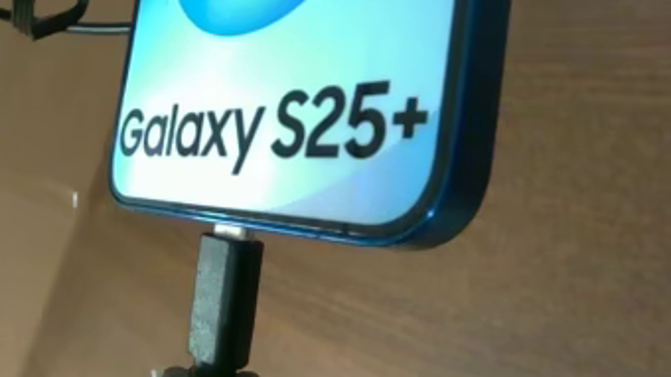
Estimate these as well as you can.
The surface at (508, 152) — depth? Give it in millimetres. 380 mm
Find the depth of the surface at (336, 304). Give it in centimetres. 43.8 cm
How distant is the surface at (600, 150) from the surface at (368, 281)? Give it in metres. 0.158 m
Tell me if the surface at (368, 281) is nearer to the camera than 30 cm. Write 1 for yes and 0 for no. 0
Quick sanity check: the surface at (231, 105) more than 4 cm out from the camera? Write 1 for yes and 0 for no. 1
